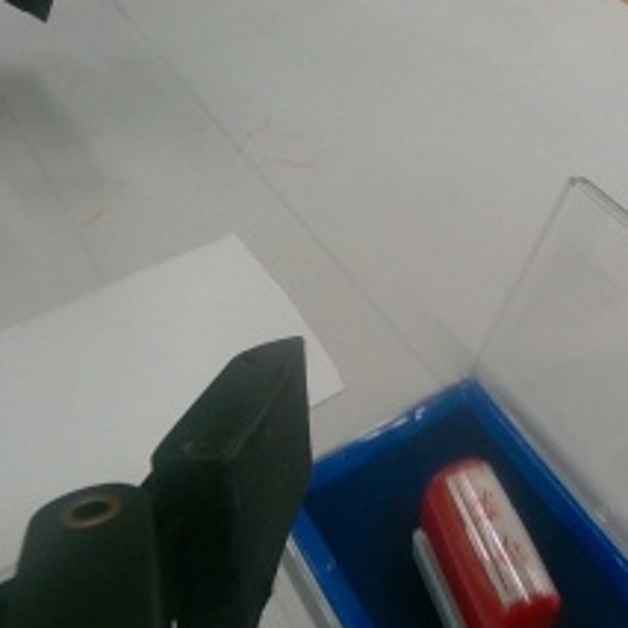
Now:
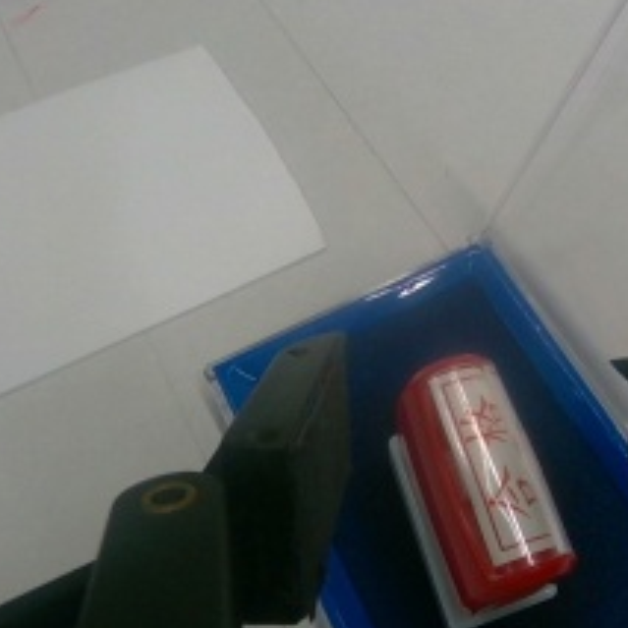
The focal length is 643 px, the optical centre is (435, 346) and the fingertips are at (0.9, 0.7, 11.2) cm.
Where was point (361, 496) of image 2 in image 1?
[392, 583]
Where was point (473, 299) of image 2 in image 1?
[468, 422]
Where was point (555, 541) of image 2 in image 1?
[545, 587]
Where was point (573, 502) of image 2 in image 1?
[560, 573]
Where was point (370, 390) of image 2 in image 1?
[394, 498]
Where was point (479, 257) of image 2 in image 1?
[469, 389]
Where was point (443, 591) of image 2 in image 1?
out of view
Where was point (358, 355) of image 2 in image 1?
[379, 471]
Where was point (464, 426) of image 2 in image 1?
[473, 509]
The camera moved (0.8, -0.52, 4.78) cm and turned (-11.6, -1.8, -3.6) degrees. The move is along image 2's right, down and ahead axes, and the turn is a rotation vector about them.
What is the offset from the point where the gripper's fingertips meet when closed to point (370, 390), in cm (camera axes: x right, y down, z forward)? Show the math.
Same point in image 1: (394, 498)
Lens distortion: small
Corrected for the turn = (394, 498) rotated by (11.6, 1.8, 3.6) degrees = (410, 363)
Disparity in x = 410 − 370 = 40 px
Pixels from centre = 410 − 435 = -25 px
Depth = (focal length × move right − pixels from centre × move ahead) / disparity = (643 × 0.8 − (-25) × 4.78) / 40 = (514.4 − (-119.5)) / 40 = 633.9 / 40 = 15.8 cm
Right of the camera = (x − centre x) × depth / focal length = (370 − 435) × 15.8 / 643 = -1.6 cm
Down from the camera = (y − centre y) × depth / focal length = (390 − 346) × 15.8 / 643 = 1.1 cm
Offset = (right, down, depth) − fingertips = (-1.6, 1.1, 15.8) − (0.9, 0.7, 11.2) = (-2.5, 0.4, 4.6) cm
Between the fingers? no
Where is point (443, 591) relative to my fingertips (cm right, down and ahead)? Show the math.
Same point in image 1: out of view, so can't triangulate
Depth ≈ 13.3 cm
Right of the camera = (x − centre x) × depth / focal length = (443 − 435) × 13.3 / 643 = 0.2 cm
Down from the camera = (y − centre y) × depth / focal length = (591 − 346) × 13.3 / 643 = 5.1 cm
Offset = (right, down, depth) − fingertips = (0.2, 5.1, 13.3) − (0.9, 0.7, 11.2) = (-0.7, 4.4, 2.1) cm
Between the fingers? no
